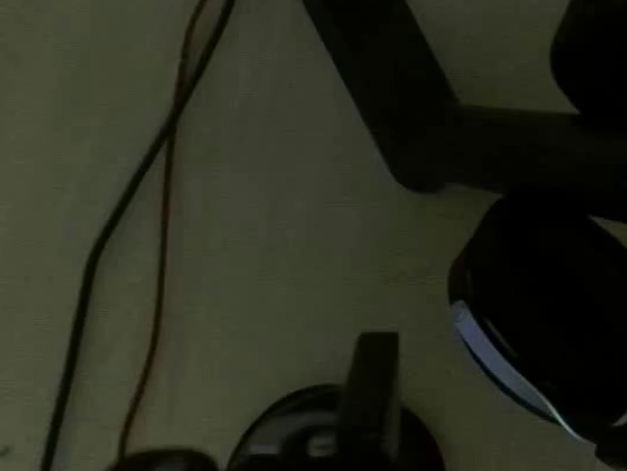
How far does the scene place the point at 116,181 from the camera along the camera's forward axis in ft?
1.45

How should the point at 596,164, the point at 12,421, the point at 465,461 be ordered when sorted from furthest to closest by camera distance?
the point at 465,461, the point at 12,421, the point at 596,164

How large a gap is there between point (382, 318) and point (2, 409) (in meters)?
0.19

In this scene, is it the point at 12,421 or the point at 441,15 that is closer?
the point at 12,421

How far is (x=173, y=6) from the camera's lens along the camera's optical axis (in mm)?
453

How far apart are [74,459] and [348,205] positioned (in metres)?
0.18

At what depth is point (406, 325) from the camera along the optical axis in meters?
0.48

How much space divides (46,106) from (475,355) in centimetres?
23.6

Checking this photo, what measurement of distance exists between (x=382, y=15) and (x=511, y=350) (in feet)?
0.69

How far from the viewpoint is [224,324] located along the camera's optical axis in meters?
0.45

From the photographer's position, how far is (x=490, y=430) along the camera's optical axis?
487 millimetres

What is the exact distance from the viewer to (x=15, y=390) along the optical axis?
1.399ft

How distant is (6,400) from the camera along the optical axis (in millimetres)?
425

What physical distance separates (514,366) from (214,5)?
0.25 m

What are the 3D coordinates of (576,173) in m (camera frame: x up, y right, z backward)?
(0.025, 0.103, -0.327)

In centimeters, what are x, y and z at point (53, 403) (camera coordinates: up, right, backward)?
(-7.9, -11.9, -43.0)

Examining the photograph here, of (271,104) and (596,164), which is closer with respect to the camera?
(596,164)

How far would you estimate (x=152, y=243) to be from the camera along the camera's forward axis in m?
0.45

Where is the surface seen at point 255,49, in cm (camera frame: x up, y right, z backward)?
(9.6, -2.8, -46.2)

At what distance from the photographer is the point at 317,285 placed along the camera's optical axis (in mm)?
465

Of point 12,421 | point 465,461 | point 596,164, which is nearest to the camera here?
point 596,164

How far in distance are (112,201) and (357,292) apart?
131mm
